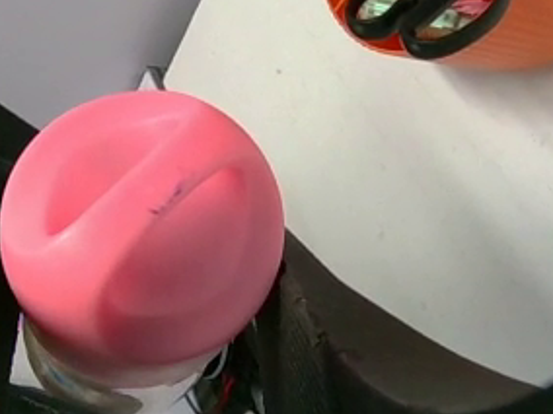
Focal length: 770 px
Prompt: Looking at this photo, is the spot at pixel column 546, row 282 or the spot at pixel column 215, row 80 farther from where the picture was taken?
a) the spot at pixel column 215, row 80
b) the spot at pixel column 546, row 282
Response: a

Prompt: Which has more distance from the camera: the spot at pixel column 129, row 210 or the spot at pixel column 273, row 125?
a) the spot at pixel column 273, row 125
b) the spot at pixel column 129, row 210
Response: a

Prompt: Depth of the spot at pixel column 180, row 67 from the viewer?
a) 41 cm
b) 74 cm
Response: b

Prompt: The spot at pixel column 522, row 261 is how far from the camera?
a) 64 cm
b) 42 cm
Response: b

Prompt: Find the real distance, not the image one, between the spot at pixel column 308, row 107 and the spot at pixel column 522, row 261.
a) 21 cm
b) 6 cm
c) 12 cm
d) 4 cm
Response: a

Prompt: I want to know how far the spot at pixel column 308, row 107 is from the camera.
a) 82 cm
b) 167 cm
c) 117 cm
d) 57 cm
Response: d

